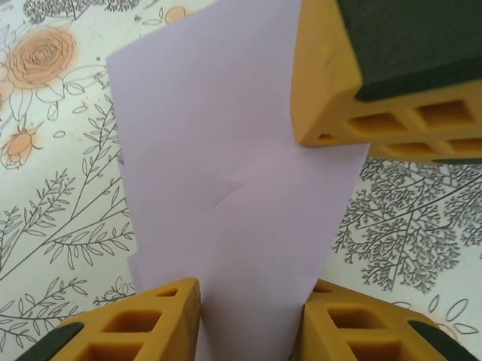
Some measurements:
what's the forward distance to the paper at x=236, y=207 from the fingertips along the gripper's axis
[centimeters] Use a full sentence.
The fingertips would draw level with the paper at x=236, y=207 after a forward move of 1.9 centimeters.
